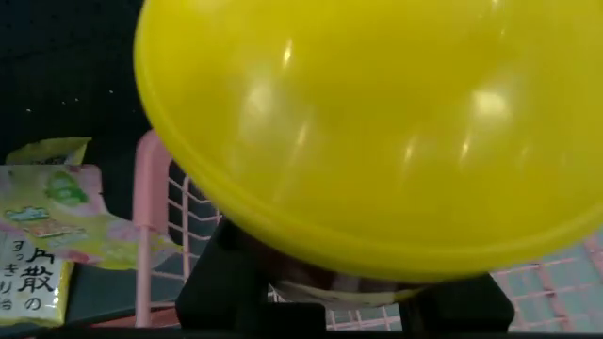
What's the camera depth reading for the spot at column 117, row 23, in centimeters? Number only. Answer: 39.4
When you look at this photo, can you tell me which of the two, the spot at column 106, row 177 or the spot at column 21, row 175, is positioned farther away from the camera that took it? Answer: spot at column 106, row 177
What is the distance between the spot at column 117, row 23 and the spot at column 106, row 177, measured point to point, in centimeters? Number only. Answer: 22.5
